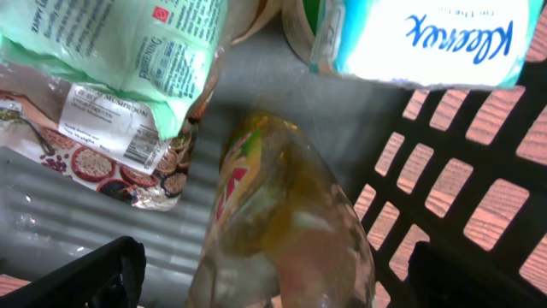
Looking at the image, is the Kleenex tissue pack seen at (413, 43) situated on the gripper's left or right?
Should be right.
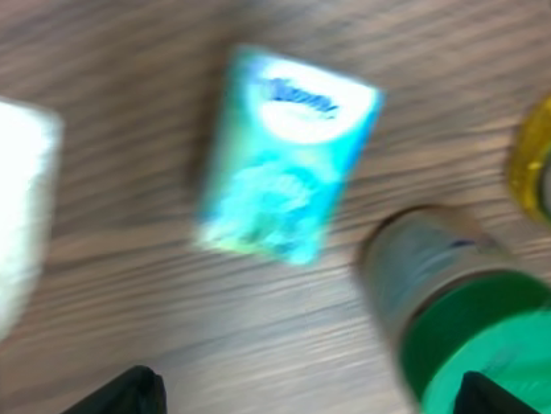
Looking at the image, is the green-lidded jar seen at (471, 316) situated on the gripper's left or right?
Should be right.
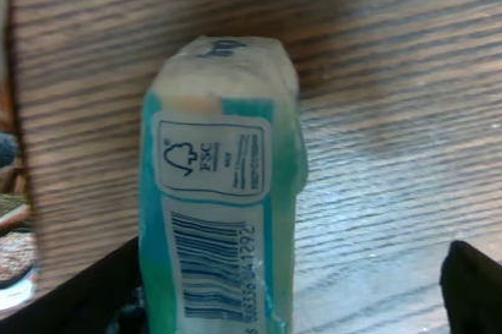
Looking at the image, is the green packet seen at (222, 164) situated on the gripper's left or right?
Should be left.
